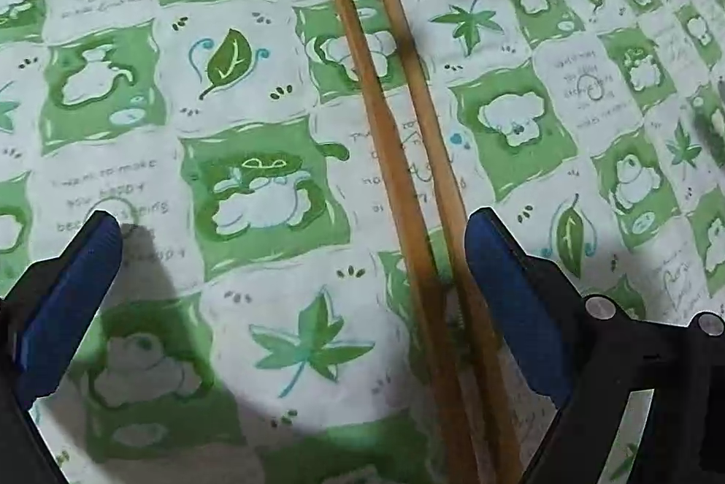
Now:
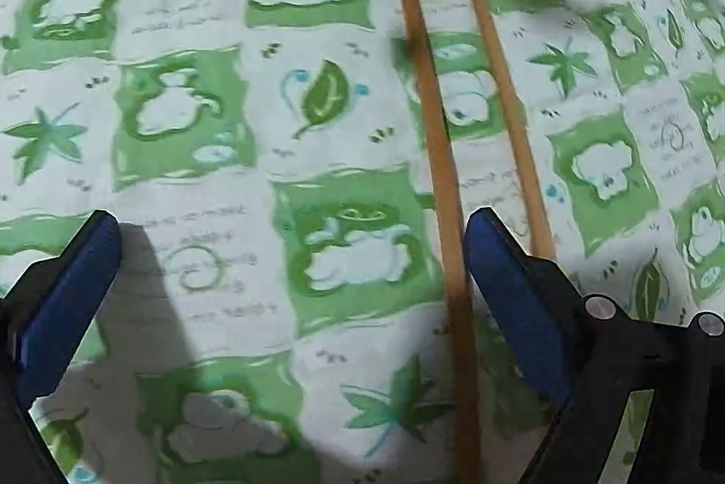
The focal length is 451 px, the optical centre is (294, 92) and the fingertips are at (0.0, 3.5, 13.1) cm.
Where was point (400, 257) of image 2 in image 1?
[301, 202]
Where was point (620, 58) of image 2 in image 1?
[530, 15]
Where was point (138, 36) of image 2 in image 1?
[65, 20]
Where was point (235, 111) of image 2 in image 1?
[147, 78]
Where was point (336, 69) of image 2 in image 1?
[239, 36]
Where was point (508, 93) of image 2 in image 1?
[409, 50]
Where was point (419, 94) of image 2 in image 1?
[319, 55]
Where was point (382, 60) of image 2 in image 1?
[284, 26]
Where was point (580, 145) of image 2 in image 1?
[485, 96]
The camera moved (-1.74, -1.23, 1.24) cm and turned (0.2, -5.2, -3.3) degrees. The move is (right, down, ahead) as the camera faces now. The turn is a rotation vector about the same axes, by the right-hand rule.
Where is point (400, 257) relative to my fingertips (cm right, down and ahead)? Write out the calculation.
Same point in image 1: (301, 202)
Lens distortion: too large to triangulate
Depth ≈ 11.5 cm
Right of the camera ≈ 2.9 cm
Down from the camera ≈ 4.5 cm
Offset = (right, down, depth) - fingertips = (2.9, 4.5, 11.5) - (0.0, 3.5, 13.1) = (2.9, 1.0, -1.6) cm
Is that point where the fingertips would close? maybe
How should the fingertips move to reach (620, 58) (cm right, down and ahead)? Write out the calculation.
Same point in image 1: (530, 15)
Lens distortion: too large to triangulate
Depth ≈ 15.7 cm
Right of the camera ≈ 14.0 cm
Down from the camera ≈ -1.5 cm
Offset = (right, down, depth) - fingertips = (14.0, -1.5, 15.7) - (0.0, 3.5, 13.1) = (14.0, -5.0, 2.6) cm
Is that point where the fingertips would close? no
